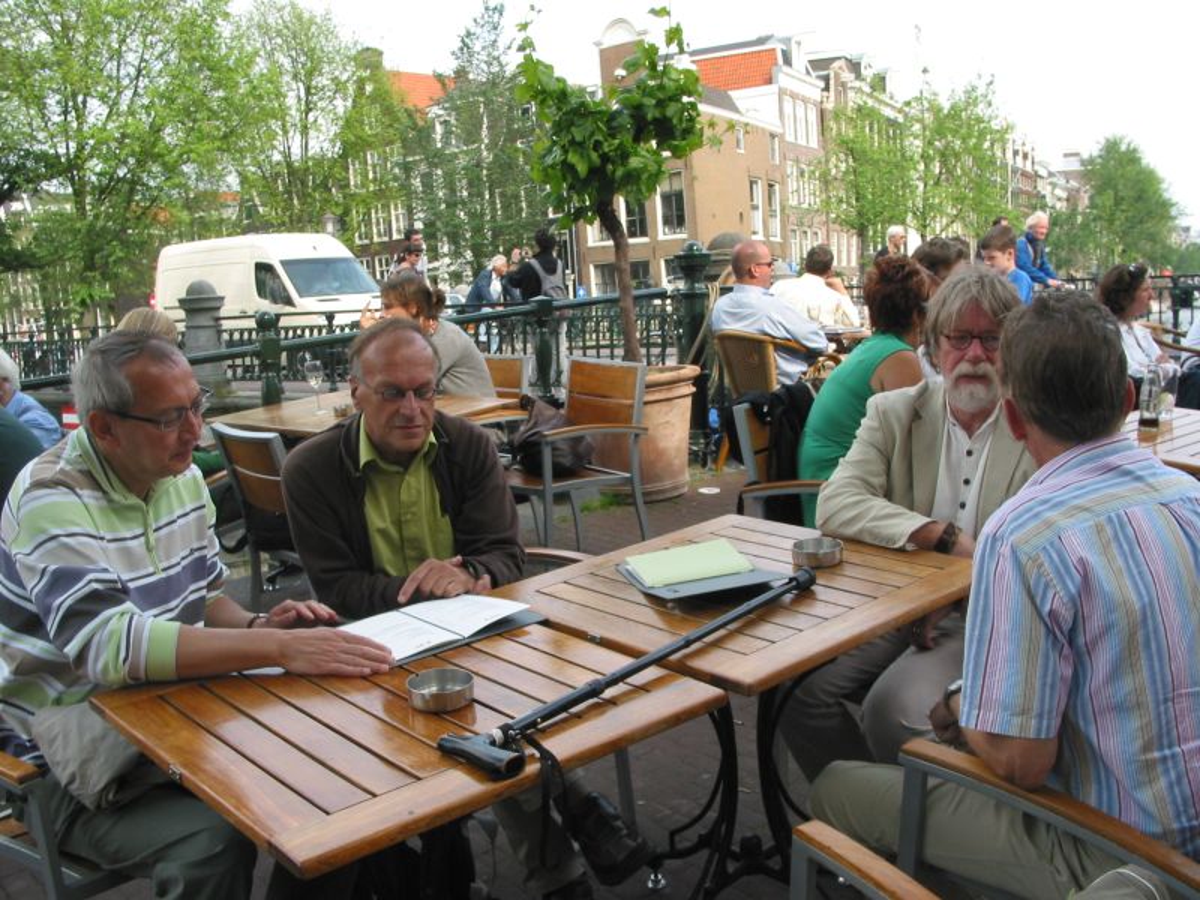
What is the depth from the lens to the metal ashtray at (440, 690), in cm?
181.1
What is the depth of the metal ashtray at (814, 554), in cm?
261.9
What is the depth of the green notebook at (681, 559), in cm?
250.0
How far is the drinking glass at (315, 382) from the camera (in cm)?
589.5
